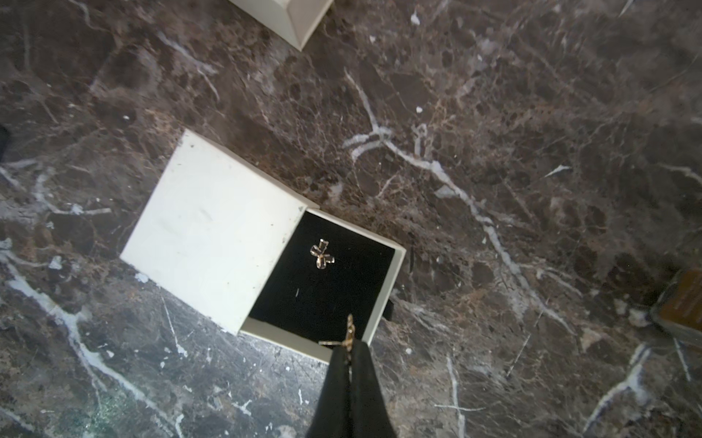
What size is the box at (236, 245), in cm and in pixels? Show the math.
Physical size ≈ 14.8 cm
Edges: (150, 197), (377, 323)
Size in pixels = √((377 − 150)² + (323 − 197)²) = 260 px
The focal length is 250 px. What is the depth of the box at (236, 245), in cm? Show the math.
Distance from the camera = focal length × physical size / size in pixels = 250 × 14.8 / 260 = 14.2 cm
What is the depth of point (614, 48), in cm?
16.6
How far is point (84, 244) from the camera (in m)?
0.17
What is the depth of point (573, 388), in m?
0.17
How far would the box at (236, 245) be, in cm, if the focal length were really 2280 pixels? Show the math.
Distance from the camera = focal length × physical size / size in pixels = 2280 × 14.8 / 260 = 129.8 cm
